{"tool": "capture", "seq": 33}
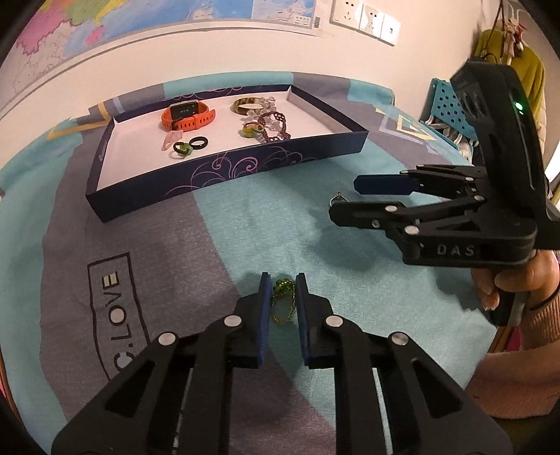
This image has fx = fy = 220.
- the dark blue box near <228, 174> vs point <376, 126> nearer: The dark blue box near <228, 174>.
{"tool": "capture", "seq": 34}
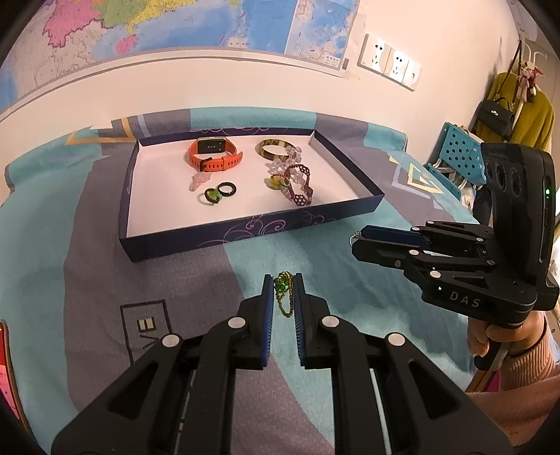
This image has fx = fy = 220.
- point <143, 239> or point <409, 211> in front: Point <143, 239>.
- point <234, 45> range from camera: 25.8 centimeters.
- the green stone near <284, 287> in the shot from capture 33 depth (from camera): 12.5 centimeters.
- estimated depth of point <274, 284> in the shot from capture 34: 11.6 centimeters.
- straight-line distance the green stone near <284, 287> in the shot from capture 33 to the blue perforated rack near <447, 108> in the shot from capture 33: 94.3 centimeters.
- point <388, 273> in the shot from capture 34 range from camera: 20.9 centimeters.
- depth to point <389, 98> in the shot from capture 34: 46.0 centimeters.
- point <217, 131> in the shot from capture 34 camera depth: 28.8 centimeters.
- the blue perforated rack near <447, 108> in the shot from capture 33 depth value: 56.8 centimeters.
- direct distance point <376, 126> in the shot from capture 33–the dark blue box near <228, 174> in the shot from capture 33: 29.2 centimeters.
